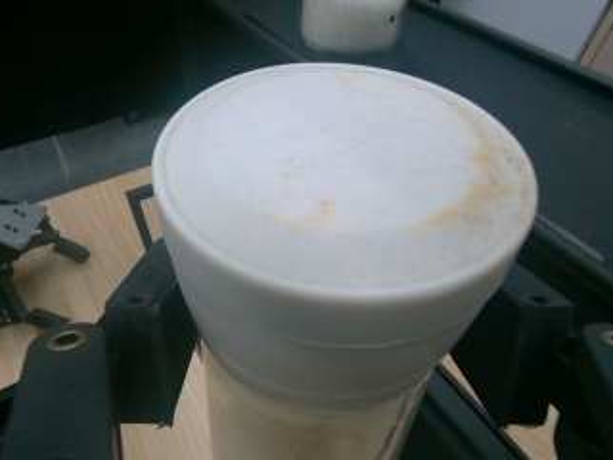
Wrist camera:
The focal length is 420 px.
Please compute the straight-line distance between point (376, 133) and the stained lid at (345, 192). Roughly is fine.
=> 15 millimeters
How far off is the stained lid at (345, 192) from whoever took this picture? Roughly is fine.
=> 59 millimeters
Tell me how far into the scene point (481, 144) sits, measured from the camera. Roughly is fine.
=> 68 millimeters
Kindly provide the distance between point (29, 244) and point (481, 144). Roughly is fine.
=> 507 millimeters
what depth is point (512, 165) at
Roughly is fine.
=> 65 millimeters
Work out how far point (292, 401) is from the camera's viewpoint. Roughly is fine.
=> 68 millimeters
